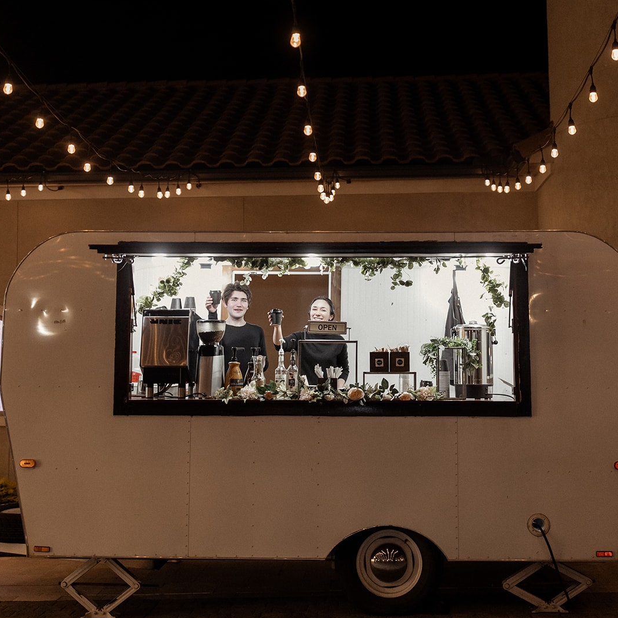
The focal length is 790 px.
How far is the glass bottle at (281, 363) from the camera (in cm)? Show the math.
Edge pixels: (282, 339), (279, 384)
Physical span ≈ 36.3 cm
Span in pixels = √((282 − 279)² + (384 − 339)²) = 45 px
Depth = focal length × physical span / span in pixels = 790 × 36.3 / 45 = 637.3 cm
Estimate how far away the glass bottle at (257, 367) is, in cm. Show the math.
Edge pixels: (258, 352), (258, 386)
Physical span ≈ 28.4 cm
Span in pixels = 386 − 352 = 34 px
Depth = focal length × physical span / span in pixels = 790 × 28.4 / 34 = 659.9 cm
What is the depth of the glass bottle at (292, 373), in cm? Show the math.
Edge pixels: (292, 347), (292, 393)
Physical span ≈ 36.2 cm
Span in pixels = 393 − 347 = 46 px
Depth = focal length × physical span / span in pixels = 790 × 36.2 / 46 = 621.7 cm
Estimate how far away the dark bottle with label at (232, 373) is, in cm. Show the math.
Edge pixels: (237, 348), (233, 391)
Physical span ≈ 35.3 cm
Span in pixels = √((237 − 233)² + (391 − 348)²) = 43 px
Depth = focal length × physical span / span in pixels = 790 × 35.3 / 43 = 648.5 cm
